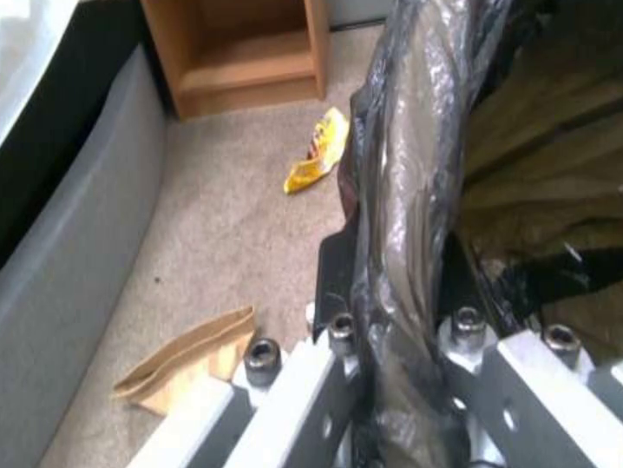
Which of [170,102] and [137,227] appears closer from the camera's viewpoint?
[137,227]

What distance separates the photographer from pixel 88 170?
73.0 centimetres

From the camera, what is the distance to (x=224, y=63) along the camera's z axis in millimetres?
1127

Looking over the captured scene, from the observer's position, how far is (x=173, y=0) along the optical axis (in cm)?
105.4

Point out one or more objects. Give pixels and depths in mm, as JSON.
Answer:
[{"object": "brown paper bag", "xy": [186, 361], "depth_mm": 666}, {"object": "yellow wrapper", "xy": [318, 151], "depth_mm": 903}]

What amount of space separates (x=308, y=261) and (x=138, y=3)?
594mm

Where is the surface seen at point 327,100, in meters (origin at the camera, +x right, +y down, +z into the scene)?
(0.042, -0.251, 1.058)

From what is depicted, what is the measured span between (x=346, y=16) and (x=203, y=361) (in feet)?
2.936

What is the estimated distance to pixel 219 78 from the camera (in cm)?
109.0

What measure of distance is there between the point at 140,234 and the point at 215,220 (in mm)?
143

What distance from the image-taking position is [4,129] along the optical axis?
0.575 metres

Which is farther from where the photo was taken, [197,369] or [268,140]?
[268,140]

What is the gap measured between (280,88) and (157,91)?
0.297 m

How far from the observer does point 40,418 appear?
2.080ft

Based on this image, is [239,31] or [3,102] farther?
[239,31]

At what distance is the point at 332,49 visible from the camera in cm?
119.7

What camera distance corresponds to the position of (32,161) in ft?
2.142

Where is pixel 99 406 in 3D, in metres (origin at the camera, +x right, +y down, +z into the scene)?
(-0.320, 0.196, 0.676)
